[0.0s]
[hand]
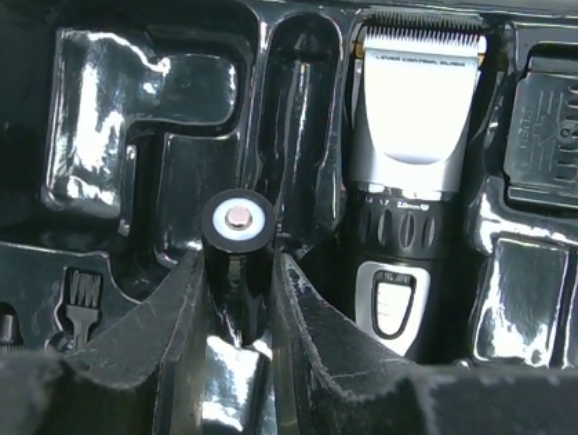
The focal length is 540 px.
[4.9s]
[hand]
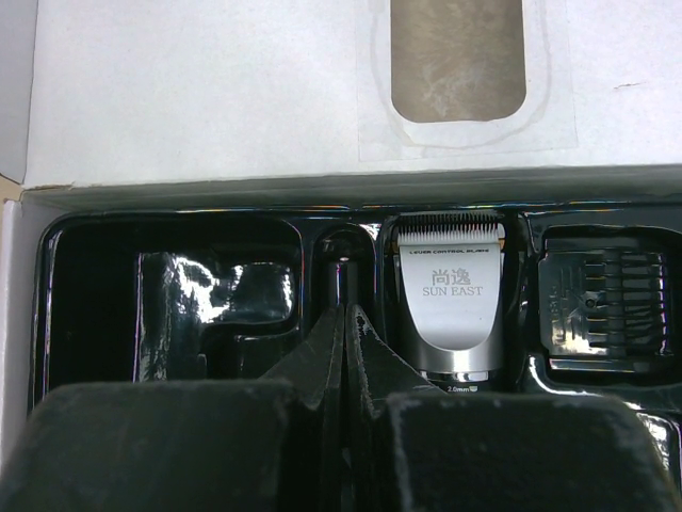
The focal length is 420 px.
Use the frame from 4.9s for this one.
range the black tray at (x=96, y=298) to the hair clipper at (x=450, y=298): 15.3 cm
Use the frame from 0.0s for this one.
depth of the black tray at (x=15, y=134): 21.2 cm
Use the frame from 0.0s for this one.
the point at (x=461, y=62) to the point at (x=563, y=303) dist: 8.9 cm
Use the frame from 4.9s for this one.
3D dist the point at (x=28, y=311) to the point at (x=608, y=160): 21.7 cm
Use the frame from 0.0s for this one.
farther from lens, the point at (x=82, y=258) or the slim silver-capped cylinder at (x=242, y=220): The point at (x=82, y=258)
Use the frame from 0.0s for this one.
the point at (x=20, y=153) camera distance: 21.7 cm
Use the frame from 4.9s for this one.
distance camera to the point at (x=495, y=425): 3.2 cm
